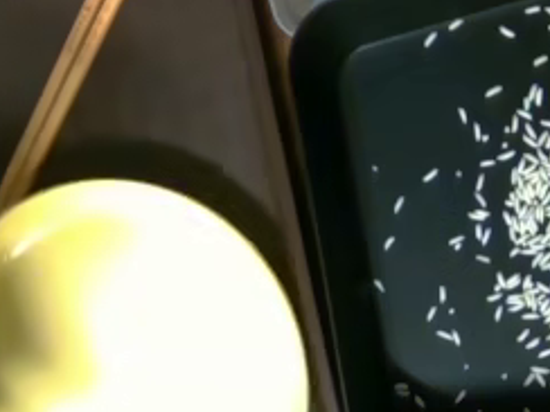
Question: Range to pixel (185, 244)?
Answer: about 34.4 centimetres

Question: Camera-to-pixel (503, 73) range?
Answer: about 30.7 centimetres

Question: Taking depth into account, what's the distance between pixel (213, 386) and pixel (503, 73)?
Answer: about 18.6 centimetres

